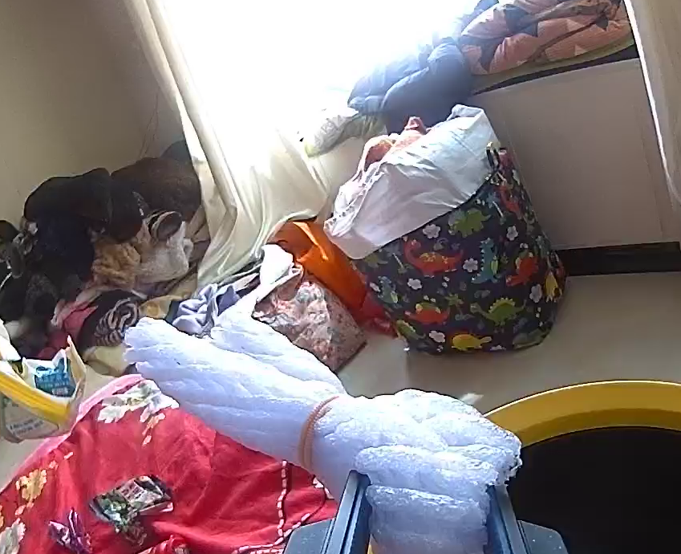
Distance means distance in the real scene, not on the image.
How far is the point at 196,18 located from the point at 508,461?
2.045 metres

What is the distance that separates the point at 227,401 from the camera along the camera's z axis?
0.146m

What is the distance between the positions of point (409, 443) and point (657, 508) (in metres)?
0.231

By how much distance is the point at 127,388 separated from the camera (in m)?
0.833

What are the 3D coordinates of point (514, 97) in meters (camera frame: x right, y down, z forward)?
(0.471, -0.532, 1.288)

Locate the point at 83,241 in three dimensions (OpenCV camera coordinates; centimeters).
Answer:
(-100.3, -17.6, 172.7)

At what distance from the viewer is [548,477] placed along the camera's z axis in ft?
0.837

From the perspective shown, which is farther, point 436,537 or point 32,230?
point 32,230

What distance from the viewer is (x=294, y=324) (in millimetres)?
1549

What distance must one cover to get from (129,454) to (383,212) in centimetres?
81.5

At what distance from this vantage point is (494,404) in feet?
3.648

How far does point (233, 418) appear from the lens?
0.143m

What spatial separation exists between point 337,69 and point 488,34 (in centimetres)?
99.9

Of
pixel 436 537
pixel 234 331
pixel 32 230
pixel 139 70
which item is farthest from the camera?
pixel 139 70

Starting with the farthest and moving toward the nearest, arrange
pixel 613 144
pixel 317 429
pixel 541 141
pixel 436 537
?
1. pixel 541 141
2. pixel 613 144
3. pixel 317 429
4. pixel 436 537

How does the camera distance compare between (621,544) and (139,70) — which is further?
(139,70)

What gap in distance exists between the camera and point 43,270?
165.8 cm

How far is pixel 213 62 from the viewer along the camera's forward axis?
1754mm

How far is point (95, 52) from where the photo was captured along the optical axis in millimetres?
2473

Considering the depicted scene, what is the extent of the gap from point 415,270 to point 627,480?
994 millimetres

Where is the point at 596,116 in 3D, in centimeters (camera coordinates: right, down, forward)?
(66.3, -46.5, 116.2)

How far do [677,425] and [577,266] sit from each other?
1.312 metres

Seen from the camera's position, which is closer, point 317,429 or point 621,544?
point 317,429
